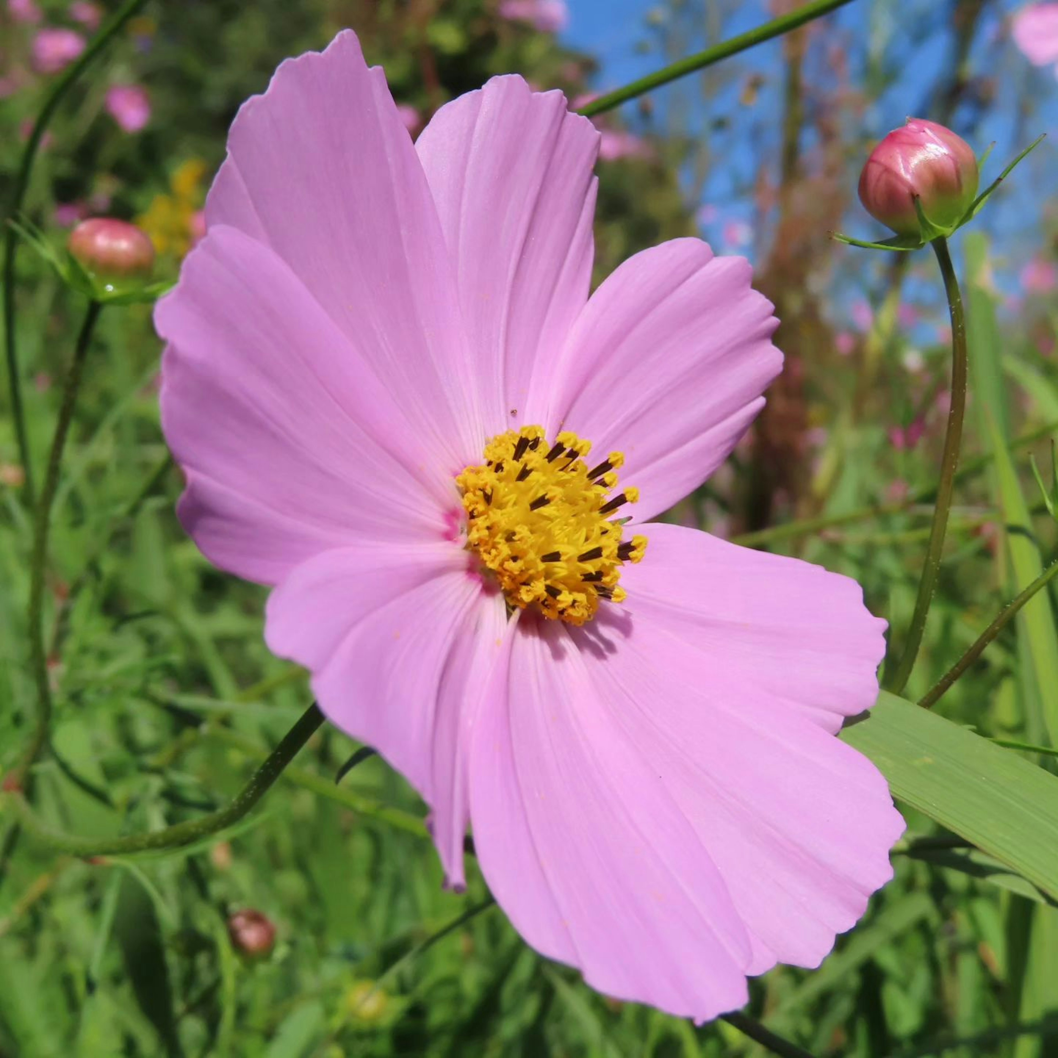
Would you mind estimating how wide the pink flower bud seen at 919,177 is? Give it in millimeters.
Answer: roughly 10 millimeters
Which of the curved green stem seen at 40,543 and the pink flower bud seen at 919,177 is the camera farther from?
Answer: the curved green stem
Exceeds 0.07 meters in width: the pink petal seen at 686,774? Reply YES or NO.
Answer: NO
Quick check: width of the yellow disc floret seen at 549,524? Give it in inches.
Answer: roughly 0.6 inches
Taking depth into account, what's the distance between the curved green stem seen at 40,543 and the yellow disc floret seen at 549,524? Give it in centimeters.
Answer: roughly 5.0 centimeters
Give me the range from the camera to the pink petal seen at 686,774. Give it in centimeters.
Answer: roughly 13.6 centimeters
